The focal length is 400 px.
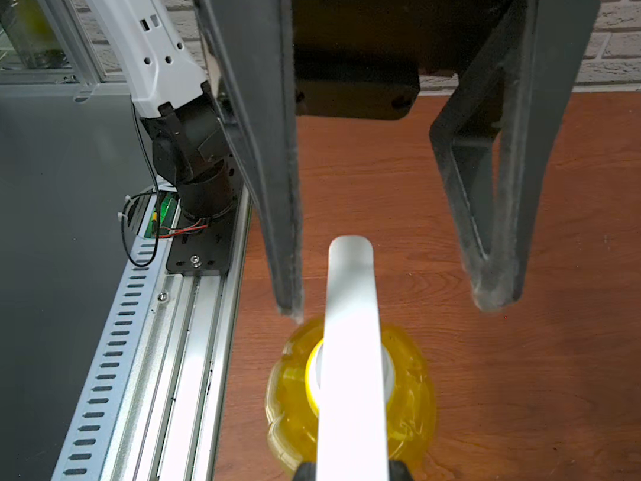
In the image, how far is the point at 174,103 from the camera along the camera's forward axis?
15.83 inches

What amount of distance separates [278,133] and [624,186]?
0.620m

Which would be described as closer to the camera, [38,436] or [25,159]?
[38,436]

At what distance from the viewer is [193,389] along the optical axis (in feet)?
1.285

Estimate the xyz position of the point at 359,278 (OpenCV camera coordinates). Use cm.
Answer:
(1.1, 1.0, 11.0)

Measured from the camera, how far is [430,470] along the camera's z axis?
1.086 feet

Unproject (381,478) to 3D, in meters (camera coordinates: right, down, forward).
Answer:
(0.012, 0.044, 0.075)

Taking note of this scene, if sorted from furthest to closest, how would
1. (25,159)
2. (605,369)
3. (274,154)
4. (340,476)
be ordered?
(25,159)
(605,369)
(274,154)
(340,476)

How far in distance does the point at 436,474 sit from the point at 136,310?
34.3 cm

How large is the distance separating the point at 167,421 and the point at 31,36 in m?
0.780

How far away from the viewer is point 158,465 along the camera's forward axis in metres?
0.354

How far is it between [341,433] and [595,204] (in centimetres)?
57.7

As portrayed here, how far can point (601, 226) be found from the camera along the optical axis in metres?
0.488

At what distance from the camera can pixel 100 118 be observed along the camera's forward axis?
68.5 cm

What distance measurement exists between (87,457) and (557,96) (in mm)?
430

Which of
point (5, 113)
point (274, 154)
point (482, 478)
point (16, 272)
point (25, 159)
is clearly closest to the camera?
point (274, 154)

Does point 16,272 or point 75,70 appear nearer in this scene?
point 16,272

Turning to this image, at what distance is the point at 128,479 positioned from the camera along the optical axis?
0.346 metres

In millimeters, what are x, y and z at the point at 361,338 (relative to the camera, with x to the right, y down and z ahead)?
(10, 23, 98)

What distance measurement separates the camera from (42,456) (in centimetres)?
36.5

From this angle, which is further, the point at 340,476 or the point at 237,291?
the point at 237,291

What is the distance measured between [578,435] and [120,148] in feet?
2.215

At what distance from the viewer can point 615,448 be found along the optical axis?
0.329 metres
